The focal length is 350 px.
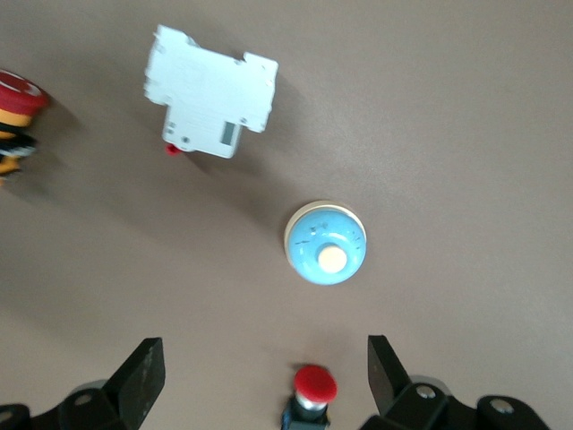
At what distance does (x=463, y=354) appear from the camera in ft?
1.04

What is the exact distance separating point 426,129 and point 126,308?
28.1 cm

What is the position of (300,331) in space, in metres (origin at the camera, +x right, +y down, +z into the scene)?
(0.010, 0.101, 0.304)

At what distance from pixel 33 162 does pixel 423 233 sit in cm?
30.5

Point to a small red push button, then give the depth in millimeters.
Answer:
(313, 390), 291 millimeters

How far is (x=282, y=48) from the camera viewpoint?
0.786 ft

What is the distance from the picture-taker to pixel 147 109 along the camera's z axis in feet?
0.81

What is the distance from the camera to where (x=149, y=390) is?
0.13 meters

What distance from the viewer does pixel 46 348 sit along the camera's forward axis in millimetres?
296

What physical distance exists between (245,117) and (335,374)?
242 mm

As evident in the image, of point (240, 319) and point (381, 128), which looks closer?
point (381, 128)

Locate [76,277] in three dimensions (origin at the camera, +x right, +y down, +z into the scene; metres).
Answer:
(-0.172, 0.049, 0.279)

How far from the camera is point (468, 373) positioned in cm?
32.5

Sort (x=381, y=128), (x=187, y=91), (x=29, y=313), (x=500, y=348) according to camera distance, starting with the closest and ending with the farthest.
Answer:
(x=187, y=91), (x=381, y=128), (x=29, y=313), (x=500, y=348)

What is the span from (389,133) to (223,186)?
0.13 metres

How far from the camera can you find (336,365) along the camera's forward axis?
0.32m

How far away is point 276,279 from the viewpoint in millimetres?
289

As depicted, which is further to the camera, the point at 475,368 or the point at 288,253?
the point at 475,368
